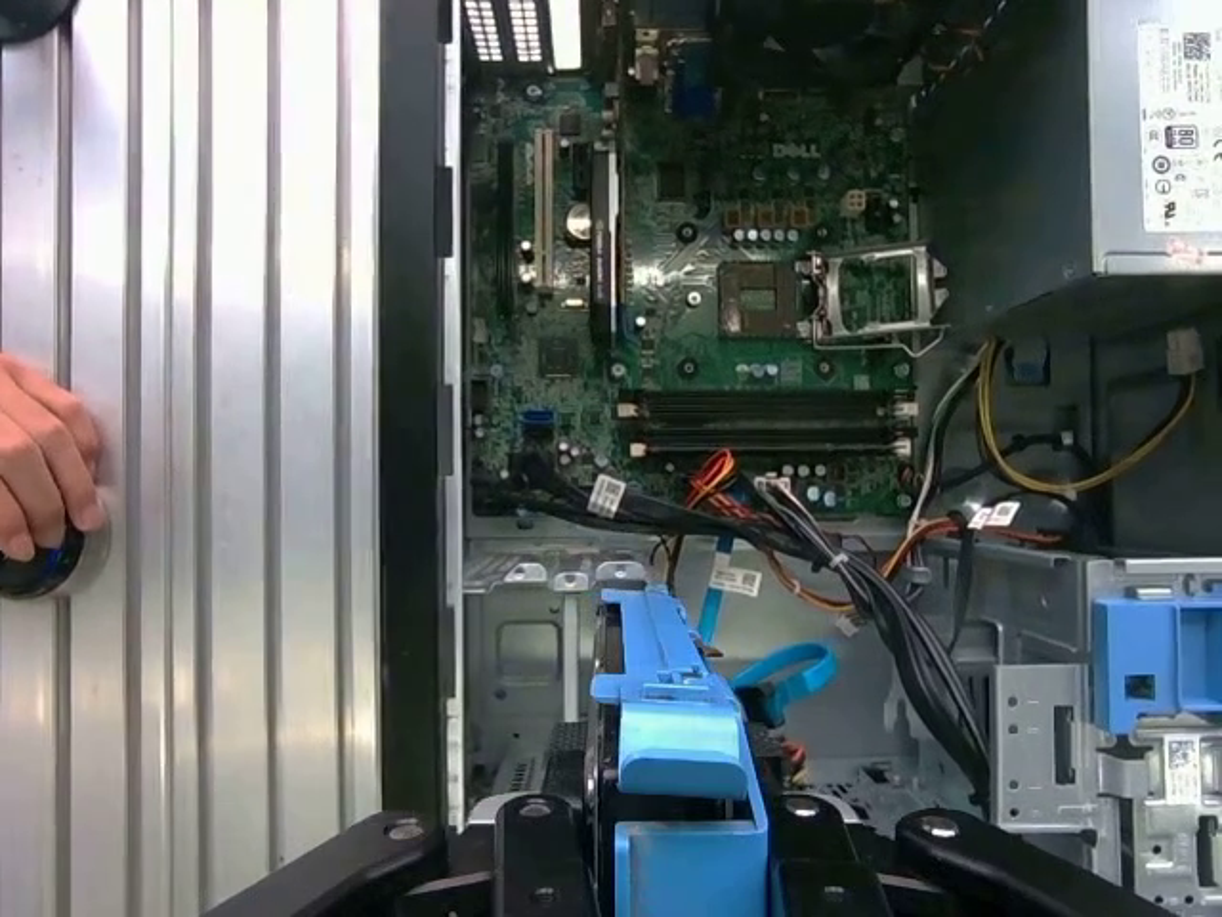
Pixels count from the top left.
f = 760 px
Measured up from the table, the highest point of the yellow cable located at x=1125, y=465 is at 0.064 metres.
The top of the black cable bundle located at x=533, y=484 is 0.089 metres above the table.
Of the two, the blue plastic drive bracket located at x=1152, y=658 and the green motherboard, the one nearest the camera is the blue plastic drive bracket.
